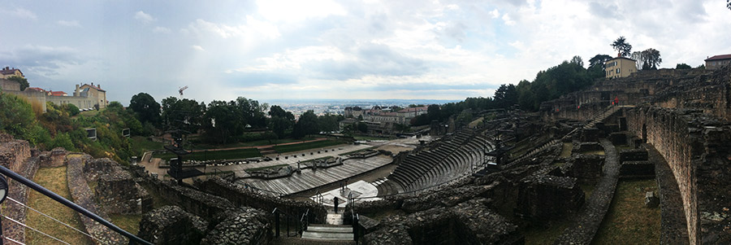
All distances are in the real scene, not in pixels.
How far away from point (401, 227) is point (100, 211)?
10643 mm

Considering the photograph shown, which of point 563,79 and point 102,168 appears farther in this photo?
point 563,79

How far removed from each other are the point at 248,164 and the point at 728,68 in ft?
127

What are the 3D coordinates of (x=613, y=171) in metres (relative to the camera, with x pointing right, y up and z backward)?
(9.95, -1.95, -12.62)

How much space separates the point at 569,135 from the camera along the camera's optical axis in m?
22.8

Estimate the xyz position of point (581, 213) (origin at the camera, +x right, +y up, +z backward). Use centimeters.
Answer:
(624, -263, -911)

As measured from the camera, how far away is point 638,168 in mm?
11516

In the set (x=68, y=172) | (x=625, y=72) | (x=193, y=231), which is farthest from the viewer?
(x=625, y=72)

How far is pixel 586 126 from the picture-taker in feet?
76.1

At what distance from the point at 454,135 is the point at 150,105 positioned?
55.4 meters

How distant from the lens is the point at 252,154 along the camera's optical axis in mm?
43312

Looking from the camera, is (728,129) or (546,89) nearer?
(728,129)

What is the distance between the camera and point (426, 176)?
1003 inches

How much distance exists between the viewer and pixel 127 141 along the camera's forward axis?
36406 millimetres

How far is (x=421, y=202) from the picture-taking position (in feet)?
40.7

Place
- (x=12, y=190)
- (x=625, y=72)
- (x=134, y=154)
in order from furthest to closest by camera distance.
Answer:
(x=625, y=72) → (x=134, y=154) → (x=12, y=190)

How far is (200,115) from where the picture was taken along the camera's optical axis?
5300 cm

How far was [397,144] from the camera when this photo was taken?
1983 inches

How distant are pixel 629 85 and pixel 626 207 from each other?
4729cm

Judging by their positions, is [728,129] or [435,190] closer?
[728,129]

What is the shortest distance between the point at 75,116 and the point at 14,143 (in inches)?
1046

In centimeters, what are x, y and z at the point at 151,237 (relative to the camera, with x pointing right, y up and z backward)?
(-555, -297, -816)

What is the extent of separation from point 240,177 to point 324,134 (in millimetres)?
45379
